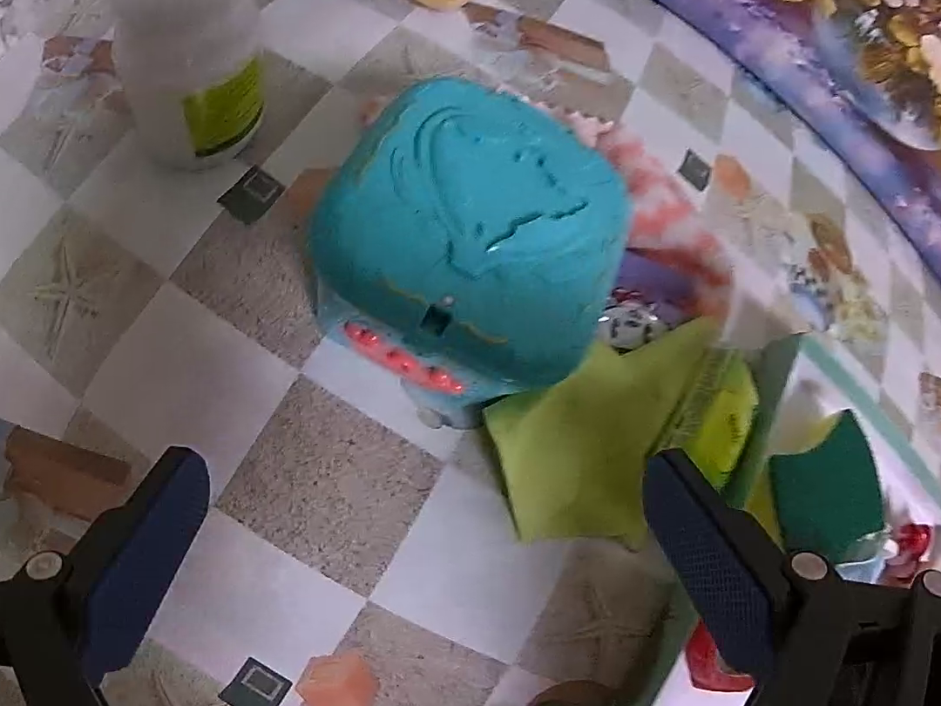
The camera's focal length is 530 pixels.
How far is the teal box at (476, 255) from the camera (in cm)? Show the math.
Real size ≈ 8.3 cm
Opposite edges: (349, 153), (590, 348)
Size in the image = √((590 - 349)² + (348 - 153)²) = 310 px
Depth = focal length × real size / size in the image = 530 × 8.3 / 310 = 14.2 cm
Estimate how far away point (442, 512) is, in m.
0.193
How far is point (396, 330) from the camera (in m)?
0.132
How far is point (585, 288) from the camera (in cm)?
13.8
